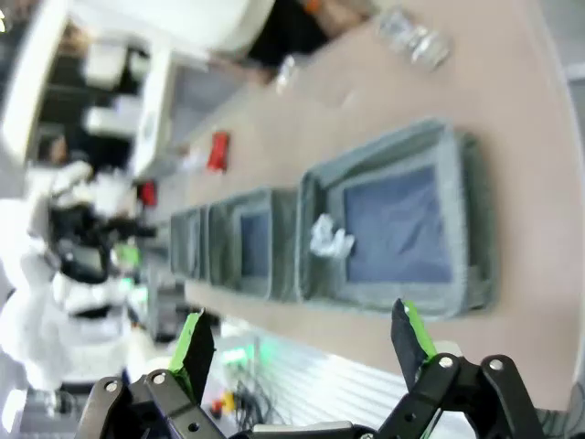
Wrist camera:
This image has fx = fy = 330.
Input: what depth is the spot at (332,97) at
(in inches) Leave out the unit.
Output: 23.3
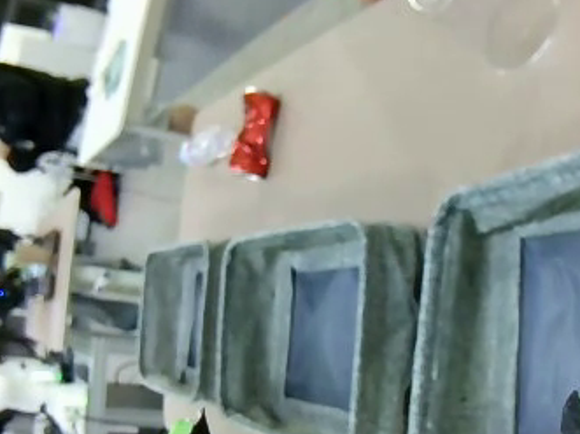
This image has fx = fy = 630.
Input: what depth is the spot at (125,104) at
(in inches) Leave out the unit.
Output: 75.9
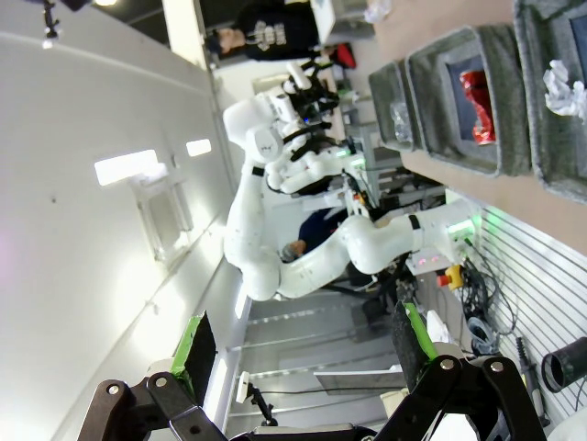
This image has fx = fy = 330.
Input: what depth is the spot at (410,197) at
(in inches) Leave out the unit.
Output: 100.1
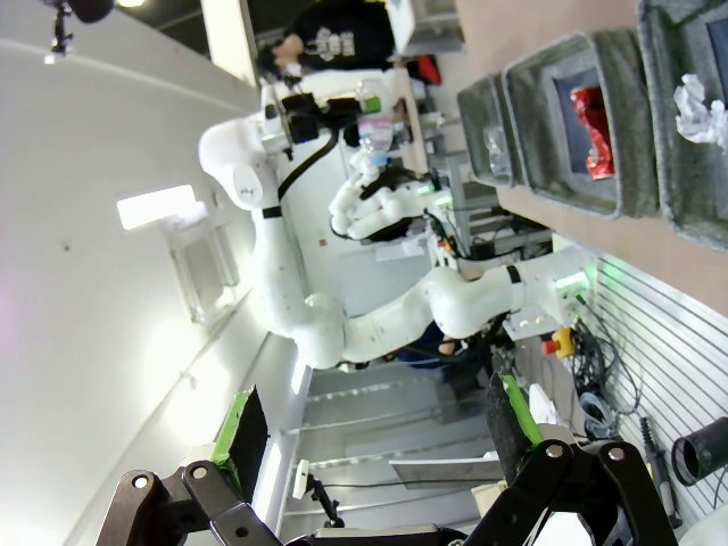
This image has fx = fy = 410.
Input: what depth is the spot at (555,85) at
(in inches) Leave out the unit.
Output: 22.2
